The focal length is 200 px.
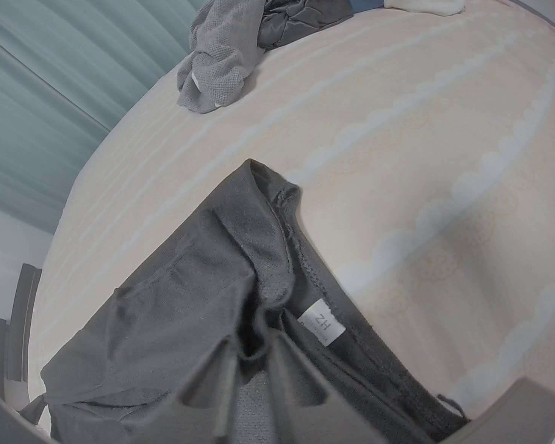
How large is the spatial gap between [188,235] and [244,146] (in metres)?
0.095

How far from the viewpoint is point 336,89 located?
16.0 cm

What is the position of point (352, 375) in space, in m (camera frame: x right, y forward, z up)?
(0.043, 0.085, -0.080)

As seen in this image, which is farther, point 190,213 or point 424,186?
point 190,213

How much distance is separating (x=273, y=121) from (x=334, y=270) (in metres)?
0.142

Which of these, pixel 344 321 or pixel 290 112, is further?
pixel 290 112

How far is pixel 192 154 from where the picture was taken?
0.688 feet

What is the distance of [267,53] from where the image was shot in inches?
10.56

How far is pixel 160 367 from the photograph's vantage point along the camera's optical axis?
118mm

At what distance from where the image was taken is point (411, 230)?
0.303 feet

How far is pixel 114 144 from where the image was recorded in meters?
0.554

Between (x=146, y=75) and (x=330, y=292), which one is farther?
(x=146, y=75)

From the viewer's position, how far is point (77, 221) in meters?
0.396

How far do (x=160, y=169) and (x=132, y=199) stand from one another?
66 millimetres

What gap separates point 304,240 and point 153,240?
0.152 m

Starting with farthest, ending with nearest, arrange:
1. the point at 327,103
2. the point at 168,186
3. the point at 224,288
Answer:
the point at 168,186, the point at 327,103, the point at 224,288

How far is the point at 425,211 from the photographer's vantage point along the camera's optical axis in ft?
0.304

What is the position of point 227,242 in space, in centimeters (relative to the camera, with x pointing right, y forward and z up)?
(-3.7, 14.2, -1.5)

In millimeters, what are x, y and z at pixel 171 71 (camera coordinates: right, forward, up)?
(-494, 742, 762)

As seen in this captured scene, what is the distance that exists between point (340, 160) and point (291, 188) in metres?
0.038

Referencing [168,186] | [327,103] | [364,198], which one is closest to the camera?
[364,198]

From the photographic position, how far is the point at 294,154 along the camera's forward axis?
145mm
